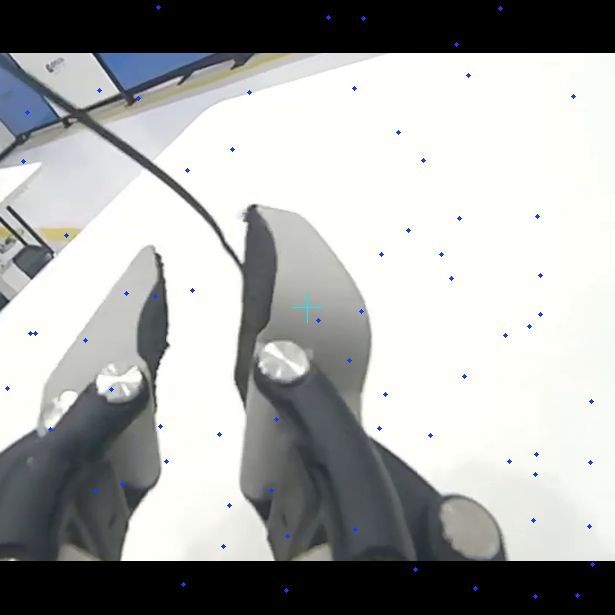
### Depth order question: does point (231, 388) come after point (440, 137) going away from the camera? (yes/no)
No.

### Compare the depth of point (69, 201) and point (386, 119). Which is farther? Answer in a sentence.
Point (69, 201) is the farther one.

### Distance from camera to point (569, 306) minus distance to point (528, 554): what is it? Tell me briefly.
Looks like 5.5 centimeters.

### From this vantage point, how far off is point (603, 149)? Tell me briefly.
Somewhere near 29.4 centimeters.

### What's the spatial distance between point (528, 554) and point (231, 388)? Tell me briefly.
About 15.6 centimeters, straight-line.

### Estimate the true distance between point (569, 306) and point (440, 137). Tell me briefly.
About 17.5 centimeters, straight-line.

